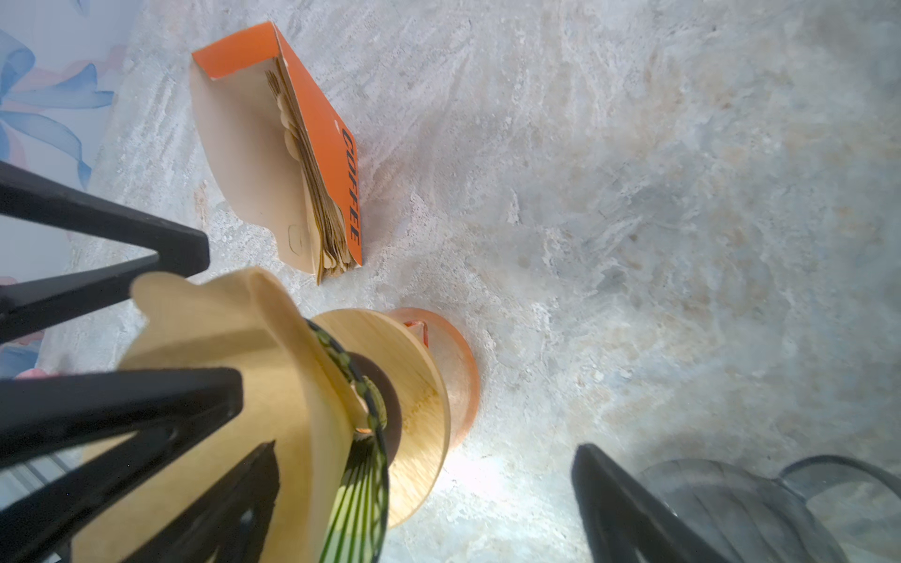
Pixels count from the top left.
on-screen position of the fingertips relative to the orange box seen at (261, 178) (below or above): below
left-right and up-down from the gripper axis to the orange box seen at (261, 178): 0.117 m to the left, 0.046 m up
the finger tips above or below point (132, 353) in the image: below
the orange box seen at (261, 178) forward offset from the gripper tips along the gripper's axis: 0.176 m
